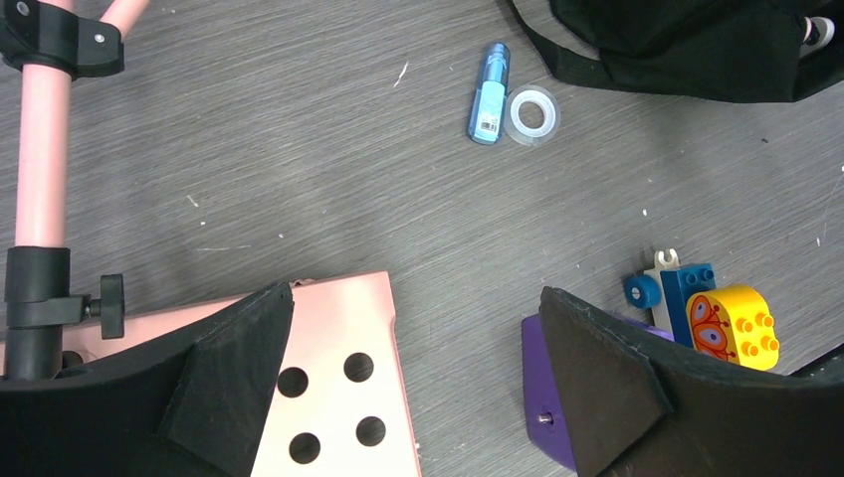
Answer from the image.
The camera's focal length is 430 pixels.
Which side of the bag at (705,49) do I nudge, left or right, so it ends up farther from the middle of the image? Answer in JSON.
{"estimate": "left"}
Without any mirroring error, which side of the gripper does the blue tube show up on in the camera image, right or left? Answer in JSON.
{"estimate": "right"}
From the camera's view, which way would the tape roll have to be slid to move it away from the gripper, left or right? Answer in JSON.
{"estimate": "right"}
